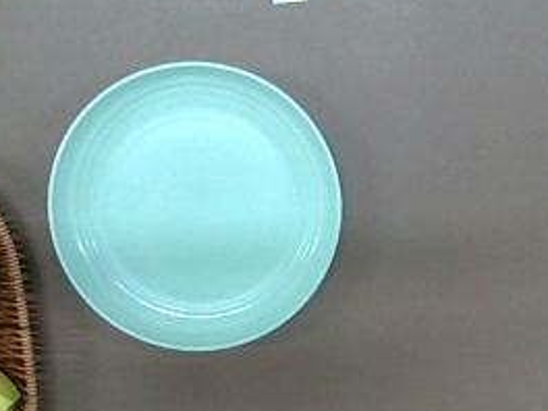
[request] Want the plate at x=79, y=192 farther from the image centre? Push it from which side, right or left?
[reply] right
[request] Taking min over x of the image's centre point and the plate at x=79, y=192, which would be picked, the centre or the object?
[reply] the object
